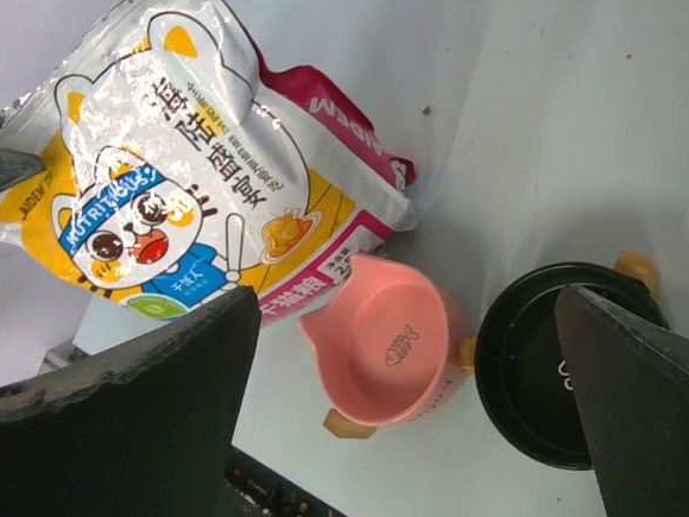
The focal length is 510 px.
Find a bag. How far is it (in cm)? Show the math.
Pixel: (225, 181)
Endpoints: (47, 82), (321, 291)
Span in pixels = √((321 - 47)² + (291 - 82)²) = 345 px
Real span ≈ 25.5 cm
Depth = focal length · real span / span in pixels = 510 · 25.5 / 345 = 37.7 cm
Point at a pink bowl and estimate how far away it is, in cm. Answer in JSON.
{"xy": [385, 333], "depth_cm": 43.6}
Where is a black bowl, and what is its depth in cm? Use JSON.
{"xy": [522, 373], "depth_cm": 36.0}
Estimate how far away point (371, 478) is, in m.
0.425
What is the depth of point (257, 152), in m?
0.364
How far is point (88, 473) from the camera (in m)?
0.070
